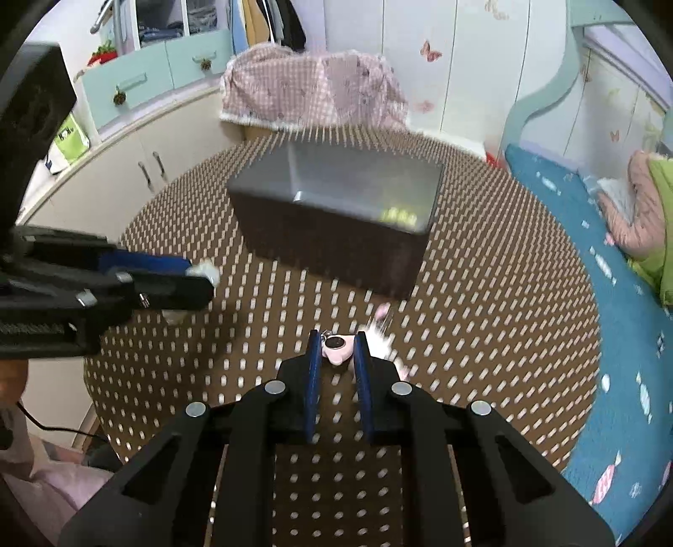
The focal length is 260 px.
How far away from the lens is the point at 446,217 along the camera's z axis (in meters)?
0.244

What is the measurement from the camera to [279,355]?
15.8 centimetres

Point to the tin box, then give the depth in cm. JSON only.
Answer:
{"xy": [336, 240], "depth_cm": 15.8}

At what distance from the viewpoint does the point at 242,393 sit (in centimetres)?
14.0

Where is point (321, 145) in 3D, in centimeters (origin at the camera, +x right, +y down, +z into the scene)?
(-1.3, -11.5, 21.2)

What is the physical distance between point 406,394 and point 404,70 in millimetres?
1615

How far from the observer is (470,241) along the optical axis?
0.221 meters

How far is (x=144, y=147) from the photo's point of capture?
0.642 meters

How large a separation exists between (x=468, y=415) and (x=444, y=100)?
5.275ft

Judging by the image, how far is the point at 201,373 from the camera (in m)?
0.148

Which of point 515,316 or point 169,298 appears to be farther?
point 515,316

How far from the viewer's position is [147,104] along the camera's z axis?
630 millimetres

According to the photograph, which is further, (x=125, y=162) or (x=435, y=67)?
(x=435, y=67)

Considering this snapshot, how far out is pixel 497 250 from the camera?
213 millimetres

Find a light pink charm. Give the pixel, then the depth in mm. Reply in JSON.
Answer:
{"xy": [337, 348], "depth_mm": 129}

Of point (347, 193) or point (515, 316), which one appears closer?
point (515, 316)

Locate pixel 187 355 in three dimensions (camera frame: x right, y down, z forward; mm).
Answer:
(-105, 57, 156)

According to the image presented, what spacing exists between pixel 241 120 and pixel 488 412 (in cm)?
121.6

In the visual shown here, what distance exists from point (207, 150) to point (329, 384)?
3.630 ft
